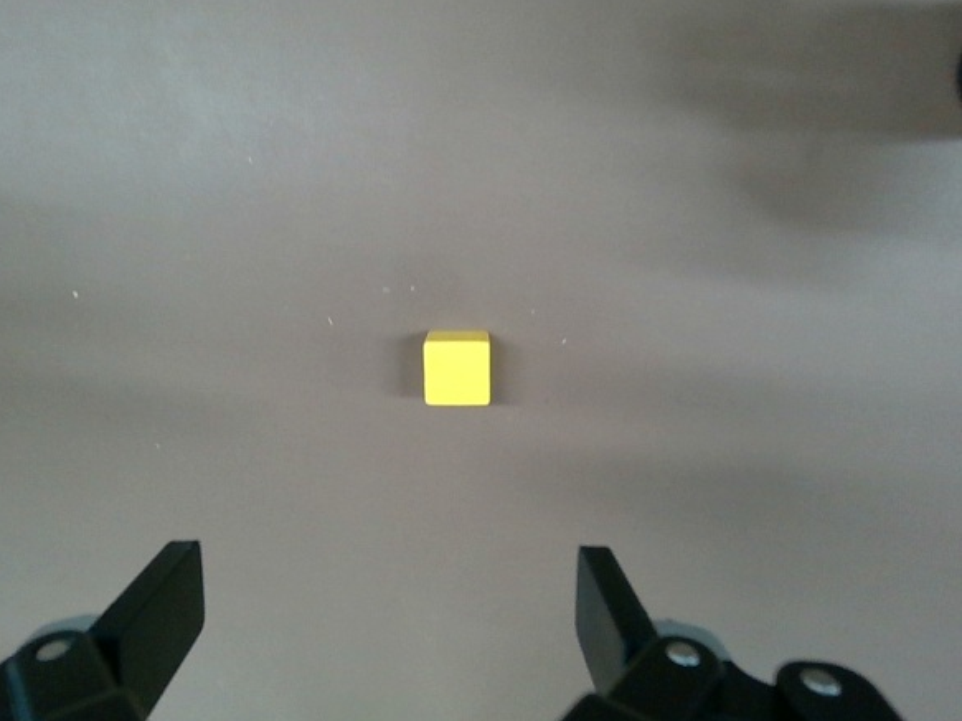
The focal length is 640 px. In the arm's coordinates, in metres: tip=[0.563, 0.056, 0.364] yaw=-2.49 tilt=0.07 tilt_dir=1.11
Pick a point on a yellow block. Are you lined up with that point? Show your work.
Yellow block: at (457, 380)
Spot straight below the gripper: (448, 344)
Gap right in the picture: about 0.007 m
Gap up in the picture: about -0.027 m
Picture right, in the arm's axes = (cos(yaw), sin(yaw)) = (cos(-2.49), sin(-2.49)) = (-0.795, -0.606)
Picture up, in the arm's axes = (-sin(yaw), cos(yaw)) = (0.606, -0.795)
Move = gap right * picture right + gap up * picture up = 0.007 * (-0.795, -0.606) + (-0.027) * (0.606, -0.795) = (-0.022, 0.017) m
Target = tip + move = (0.563, 0.056) + (-0.022, 0.017) = (0.541, 0.073) m
Length of the move = sqrt((-0.022)^2 + 0.017^2) = 0.028 m
Lined up (within 0.02 m)? 0.028 >= 0.02, so no
